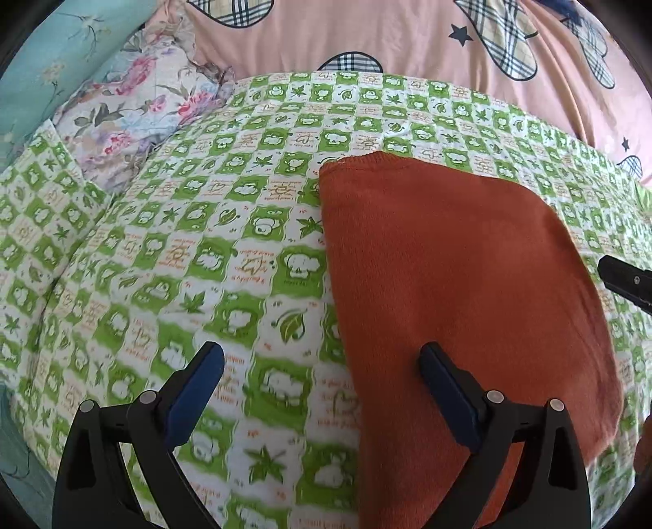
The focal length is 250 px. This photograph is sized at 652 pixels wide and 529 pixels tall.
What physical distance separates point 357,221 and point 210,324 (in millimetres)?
130

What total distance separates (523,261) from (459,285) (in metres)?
0.07

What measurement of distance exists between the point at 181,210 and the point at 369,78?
0.38 m

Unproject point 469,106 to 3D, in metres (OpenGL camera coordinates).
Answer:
(0.266, 0.298, -0.315)

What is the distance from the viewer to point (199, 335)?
6.38 inches

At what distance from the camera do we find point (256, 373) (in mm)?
149

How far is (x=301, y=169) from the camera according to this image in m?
0.27

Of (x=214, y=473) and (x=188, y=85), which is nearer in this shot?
(x=214, y=473)

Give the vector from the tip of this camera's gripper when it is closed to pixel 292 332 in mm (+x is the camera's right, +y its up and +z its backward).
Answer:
(-19, -6, -36)

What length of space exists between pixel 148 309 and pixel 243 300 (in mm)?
87

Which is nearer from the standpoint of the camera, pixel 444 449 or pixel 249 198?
pixel 444 449

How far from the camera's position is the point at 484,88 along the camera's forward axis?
301mm

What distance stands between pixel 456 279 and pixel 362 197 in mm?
94

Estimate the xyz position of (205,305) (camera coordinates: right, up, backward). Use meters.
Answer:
(-0.089, -0.026, -0.181)

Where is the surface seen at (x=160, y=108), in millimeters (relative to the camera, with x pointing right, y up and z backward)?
(-288, 296, -310)

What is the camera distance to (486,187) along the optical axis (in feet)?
0.63

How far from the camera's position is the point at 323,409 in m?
0.14

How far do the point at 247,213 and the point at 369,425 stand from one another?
209 mm

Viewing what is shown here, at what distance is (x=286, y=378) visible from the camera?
14.8cm

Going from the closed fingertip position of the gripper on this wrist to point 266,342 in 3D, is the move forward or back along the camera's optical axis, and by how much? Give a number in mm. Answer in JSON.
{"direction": "forward", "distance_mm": 32}

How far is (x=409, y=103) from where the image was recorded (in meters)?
0.34

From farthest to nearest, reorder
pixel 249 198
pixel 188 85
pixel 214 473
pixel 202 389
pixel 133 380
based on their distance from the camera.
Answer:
pixel 188 85 → pixel 249 198 → pixel 133 380 → pixel 214 473 → pixel 202 389

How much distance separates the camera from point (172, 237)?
224mm

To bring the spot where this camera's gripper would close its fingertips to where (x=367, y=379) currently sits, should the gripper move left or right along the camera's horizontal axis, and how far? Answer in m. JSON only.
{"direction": "right", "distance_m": 0.024}

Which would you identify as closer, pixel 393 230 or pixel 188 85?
pixel 393 230

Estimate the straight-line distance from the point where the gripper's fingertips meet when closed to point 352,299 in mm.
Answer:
31

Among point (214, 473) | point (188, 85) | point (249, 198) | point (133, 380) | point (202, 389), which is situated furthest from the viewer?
point (188, 85)
